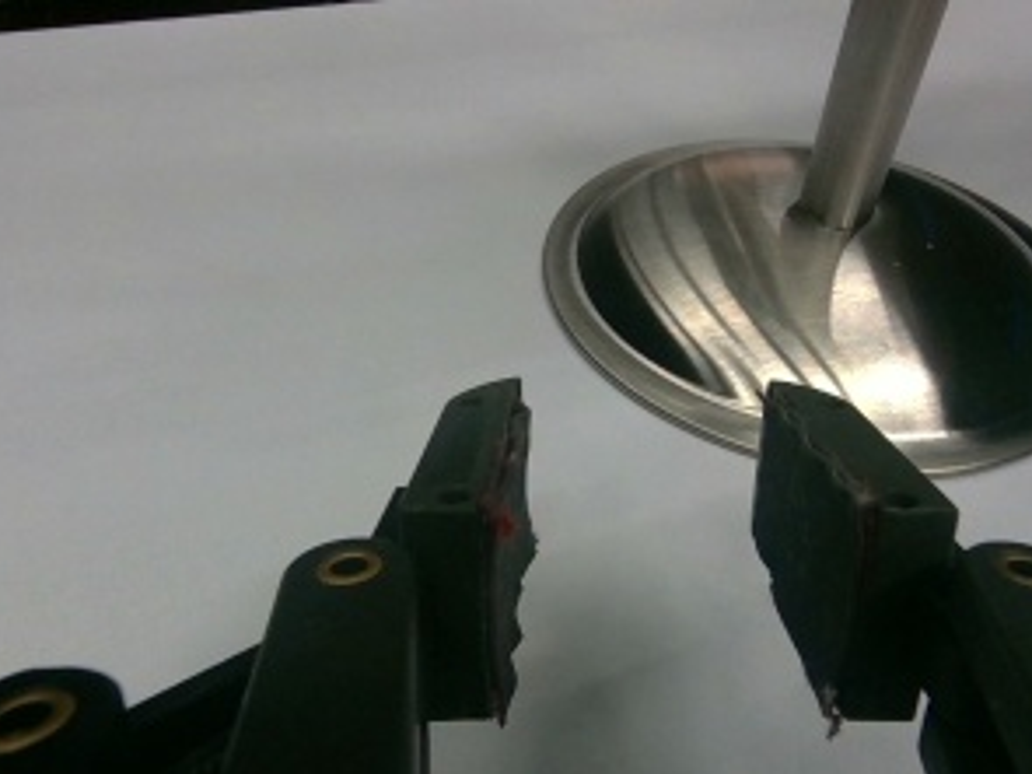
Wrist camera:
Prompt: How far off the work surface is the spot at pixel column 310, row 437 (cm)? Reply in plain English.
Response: Relative to the work surface, the height of the spot at pixel column 310, row 437 is 0.0 cm.

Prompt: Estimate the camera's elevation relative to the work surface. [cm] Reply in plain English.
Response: The lens's height over the work surface is 12.1 cm.

